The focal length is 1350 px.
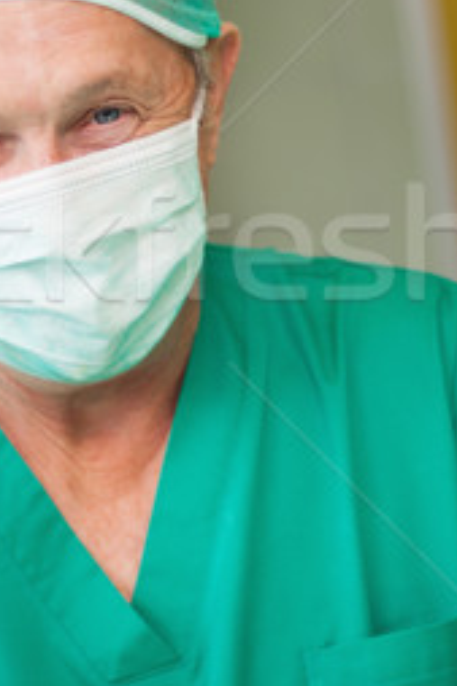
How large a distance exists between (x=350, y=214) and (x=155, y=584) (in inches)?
41.6

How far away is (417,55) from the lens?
191 cm

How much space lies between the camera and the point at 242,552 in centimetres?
93

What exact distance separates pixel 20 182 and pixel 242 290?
0.27 m

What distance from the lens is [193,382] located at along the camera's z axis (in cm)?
100

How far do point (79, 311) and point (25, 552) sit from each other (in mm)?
176

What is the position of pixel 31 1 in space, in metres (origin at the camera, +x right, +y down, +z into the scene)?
(-0.13, -0.22, 0.84)

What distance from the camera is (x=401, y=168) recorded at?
1.92 meters

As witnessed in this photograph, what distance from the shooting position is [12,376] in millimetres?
958

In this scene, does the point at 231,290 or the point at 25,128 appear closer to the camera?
the point at 25,128

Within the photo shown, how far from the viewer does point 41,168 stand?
86cm

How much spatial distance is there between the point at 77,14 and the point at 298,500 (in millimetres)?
374

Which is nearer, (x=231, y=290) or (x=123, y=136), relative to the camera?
(x=123, y=136)

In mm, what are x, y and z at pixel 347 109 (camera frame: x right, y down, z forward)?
(170, -336, 1937)

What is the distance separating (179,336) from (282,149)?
0.94 m

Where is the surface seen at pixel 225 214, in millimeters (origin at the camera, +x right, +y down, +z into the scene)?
(-4, -181, 1894)

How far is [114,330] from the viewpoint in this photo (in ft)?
2.89

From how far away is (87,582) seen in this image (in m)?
0.92

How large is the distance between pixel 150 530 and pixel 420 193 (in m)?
1.07

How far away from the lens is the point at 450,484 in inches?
37.7
